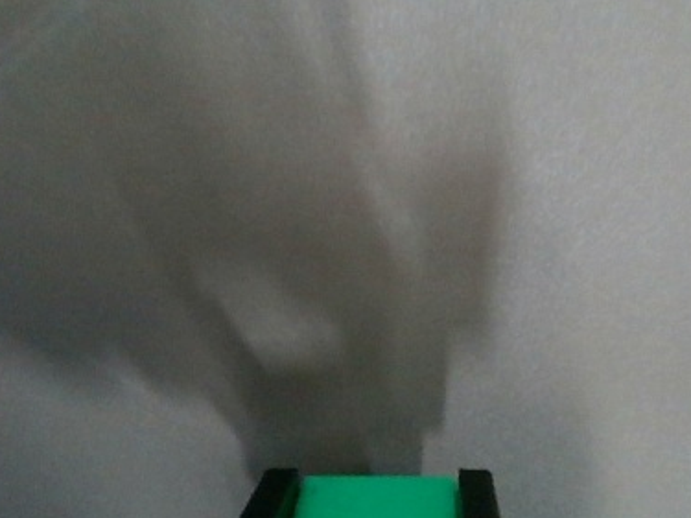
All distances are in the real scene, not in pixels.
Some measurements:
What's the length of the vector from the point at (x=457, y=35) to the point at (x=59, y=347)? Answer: 11.1cm
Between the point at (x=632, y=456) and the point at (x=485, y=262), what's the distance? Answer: 6.7cm
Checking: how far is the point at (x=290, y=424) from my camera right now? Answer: 17.3cm
